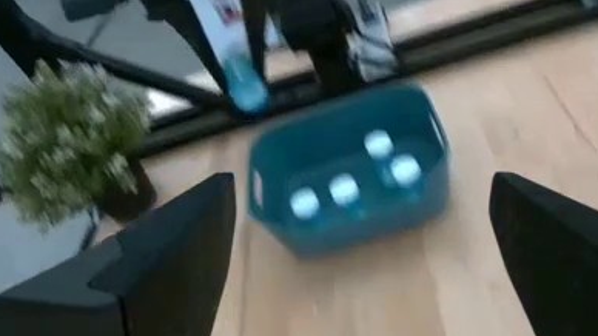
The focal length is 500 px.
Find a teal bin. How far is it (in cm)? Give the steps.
Location: (309, 151)
Opposite edges: (326, 104), (367, 240)
Span in pixels = √((367 - 326)² + (240 - 104)²) = 142 px
True span ≈ 15.9 cm
Depth = focal length × true span / span in pixels = 500 × 15.9 / 142 = 56.0 cm
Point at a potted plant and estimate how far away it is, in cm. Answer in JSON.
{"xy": [76, 125], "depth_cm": 53.7}
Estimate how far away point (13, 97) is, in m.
0.55
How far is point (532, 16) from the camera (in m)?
0.66
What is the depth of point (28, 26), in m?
0.61
